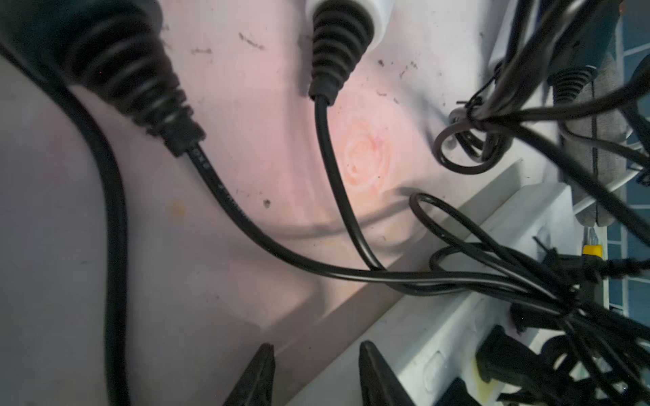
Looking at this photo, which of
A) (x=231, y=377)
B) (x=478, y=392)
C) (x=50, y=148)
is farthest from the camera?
(x=478, y=392)

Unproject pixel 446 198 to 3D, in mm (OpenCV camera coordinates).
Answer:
(85, -12, 150)

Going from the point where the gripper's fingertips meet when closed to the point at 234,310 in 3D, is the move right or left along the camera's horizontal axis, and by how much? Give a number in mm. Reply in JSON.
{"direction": "left", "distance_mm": 33}

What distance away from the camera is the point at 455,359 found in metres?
0.108

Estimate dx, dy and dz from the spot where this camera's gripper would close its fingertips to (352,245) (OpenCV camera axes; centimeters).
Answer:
(1.7, -3.7, 1.9)

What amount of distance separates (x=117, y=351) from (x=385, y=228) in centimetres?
11.9

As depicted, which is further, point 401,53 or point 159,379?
point 401,53

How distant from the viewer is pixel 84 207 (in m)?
0.067

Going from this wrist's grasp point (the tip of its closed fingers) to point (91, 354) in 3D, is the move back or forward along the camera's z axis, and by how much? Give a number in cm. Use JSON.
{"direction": "back", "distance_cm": 2.6}

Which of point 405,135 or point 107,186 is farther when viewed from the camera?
point 405,135

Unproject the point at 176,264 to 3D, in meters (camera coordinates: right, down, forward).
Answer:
(-0.049, 0.015, 0.079)

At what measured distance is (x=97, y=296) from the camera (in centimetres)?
6.9

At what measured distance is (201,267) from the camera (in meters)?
0.083

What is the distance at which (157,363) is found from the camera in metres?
0.078

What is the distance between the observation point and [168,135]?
2.42 inches

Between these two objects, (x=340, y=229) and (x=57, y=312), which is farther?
(x=340, y=229)

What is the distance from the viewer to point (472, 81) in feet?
0.506

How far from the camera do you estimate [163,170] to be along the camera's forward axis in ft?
0.246

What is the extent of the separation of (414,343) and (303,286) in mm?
54

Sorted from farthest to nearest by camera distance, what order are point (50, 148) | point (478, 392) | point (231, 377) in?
point (478, 392) > point (231, 377) > point (50, 148)

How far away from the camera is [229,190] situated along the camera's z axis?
3.35 inches

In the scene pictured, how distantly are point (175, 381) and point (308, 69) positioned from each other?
0.405 feet

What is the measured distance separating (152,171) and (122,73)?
2.8 cm

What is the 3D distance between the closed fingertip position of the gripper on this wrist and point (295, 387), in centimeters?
2.6

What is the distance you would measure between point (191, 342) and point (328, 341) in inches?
2.39

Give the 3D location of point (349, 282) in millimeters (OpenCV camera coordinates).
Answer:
(16, 31, 115)

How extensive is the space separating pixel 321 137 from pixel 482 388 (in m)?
0.146
